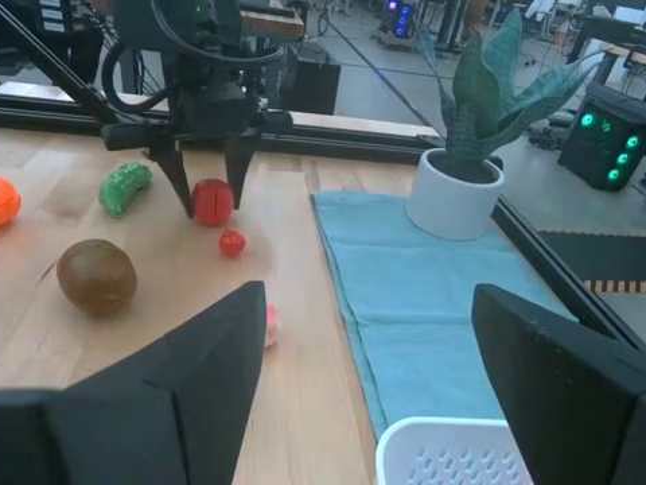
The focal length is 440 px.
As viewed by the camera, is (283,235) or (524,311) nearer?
(524,311)

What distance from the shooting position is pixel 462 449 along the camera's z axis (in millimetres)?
211

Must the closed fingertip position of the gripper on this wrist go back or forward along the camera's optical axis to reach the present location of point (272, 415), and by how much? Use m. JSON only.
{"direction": "forward", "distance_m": 0.180}

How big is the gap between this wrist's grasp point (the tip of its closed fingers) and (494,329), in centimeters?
3.0

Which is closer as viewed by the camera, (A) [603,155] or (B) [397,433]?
(B) [397,433]

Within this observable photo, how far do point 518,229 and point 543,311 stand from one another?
1.563ft

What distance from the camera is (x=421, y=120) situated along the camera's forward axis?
3312 millimetres

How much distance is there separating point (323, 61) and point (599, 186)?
204.9 centimetres

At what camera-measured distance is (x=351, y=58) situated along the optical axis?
14.027 feet

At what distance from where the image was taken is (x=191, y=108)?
1.202 ft

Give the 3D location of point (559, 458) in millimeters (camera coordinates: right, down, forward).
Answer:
(39, 36, 72)

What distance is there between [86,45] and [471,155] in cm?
185.3

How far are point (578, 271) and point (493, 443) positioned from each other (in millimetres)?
2133

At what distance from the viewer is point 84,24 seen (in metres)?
1.70

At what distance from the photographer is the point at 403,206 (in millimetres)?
551

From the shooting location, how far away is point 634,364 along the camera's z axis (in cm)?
6.5

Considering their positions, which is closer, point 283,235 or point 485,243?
point 283,235

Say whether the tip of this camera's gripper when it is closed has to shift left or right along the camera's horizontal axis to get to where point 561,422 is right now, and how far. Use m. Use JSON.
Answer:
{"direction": "right", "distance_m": 0.028}

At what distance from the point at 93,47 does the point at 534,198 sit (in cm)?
248.3

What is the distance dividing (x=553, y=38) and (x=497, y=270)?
405.5 cm

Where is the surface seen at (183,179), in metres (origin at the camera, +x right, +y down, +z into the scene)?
(-0.134, -0.060, 0.420)

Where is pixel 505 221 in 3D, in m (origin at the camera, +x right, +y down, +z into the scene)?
(0.228, -0.026, 0.546)

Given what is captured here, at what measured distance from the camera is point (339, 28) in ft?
15.71

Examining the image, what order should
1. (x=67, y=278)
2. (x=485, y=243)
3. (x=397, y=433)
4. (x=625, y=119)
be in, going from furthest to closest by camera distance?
(x=625, y=119) > (x=485, y=243) > (x=67, y=278) > (x=397, y=433)

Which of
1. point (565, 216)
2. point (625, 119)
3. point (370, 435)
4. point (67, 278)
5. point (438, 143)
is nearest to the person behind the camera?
point (370, 435)

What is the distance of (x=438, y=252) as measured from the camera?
18.87 inches

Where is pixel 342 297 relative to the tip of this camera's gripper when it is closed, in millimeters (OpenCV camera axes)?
(7, 31, 287)
